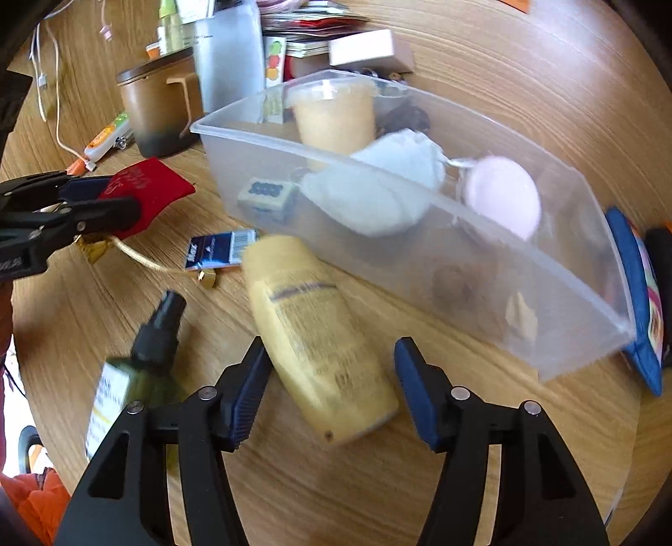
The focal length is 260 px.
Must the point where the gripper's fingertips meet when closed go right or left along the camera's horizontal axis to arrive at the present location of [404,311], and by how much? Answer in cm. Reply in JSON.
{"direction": "right", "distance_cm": 4.0}

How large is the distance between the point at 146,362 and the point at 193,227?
0.364ft

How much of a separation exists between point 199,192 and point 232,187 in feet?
0.232

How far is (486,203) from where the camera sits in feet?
0.443

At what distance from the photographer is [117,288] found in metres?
0.133

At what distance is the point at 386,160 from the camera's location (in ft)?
0.458

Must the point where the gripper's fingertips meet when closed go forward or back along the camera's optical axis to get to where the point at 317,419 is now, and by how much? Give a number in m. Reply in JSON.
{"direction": "back", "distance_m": 0.042}

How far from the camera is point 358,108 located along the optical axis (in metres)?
0.142

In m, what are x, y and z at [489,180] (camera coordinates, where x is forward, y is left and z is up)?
(0.133, -0.099, 0.062)

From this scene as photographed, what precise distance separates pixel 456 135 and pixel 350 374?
20.7cm

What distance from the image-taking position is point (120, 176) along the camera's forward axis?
0.114m

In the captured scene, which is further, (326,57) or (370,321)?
(326,57)

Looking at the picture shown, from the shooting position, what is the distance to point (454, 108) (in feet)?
0.528

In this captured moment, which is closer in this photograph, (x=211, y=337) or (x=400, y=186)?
(x=400, y=186)

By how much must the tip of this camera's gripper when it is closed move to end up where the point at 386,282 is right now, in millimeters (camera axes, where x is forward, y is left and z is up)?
(10, -29, 35)

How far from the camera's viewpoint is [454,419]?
0.217 ft

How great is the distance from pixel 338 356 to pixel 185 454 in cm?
6.6

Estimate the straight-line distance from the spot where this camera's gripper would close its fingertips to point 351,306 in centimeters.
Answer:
2.6

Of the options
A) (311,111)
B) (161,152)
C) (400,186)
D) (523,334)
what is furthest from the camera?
(161,152)

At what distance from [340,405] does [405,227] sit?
7.3 cm

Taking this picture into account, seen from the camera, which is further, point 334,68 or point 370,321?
point 334,68

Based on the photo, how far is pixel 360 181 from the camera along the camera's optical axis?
92mm

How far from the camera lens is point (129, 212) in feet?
0.365

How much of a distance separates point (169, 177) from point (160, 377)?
0.116 meters

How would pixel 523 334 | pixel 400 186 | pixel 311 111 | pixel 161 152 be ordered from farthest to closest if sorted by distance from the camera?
pixel 161 152 > pixel 311 111 > pixel 523 334 > pixel 400 186

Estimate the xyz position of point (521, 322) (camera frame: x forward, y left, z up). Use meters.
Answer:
(0.102, -0.093, -0.021)

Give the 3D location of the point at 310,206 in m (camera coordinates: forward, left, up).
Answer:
(0.120, 0.010, 0.035)
